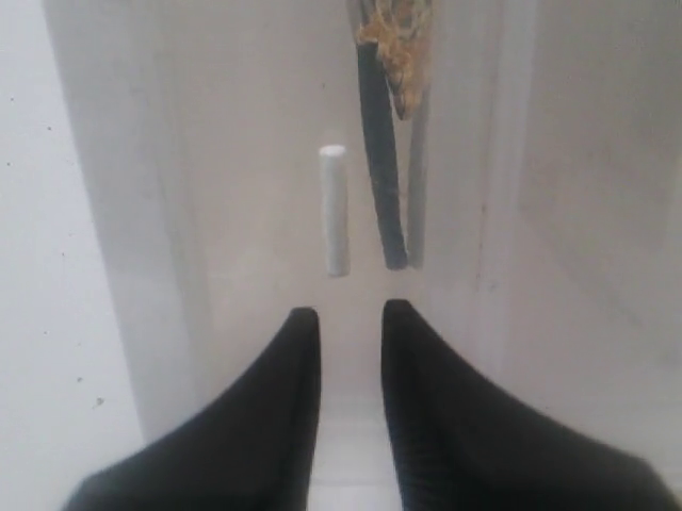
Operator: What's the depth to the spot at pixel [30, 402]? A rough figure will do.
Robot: 32 centimetres
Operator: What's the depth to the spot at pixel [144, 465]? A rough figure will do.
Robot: 6 centimetres
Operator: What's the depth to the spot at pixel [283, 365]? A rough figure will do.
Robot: 9 centimetres
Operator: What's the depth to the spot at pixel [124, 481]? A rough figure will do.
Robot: 5 centimetres
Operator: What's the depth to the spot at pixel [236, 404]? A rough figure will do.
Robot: 8 centimetres
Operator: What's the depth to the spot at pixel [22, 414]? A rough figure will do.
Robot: 32 centimetres
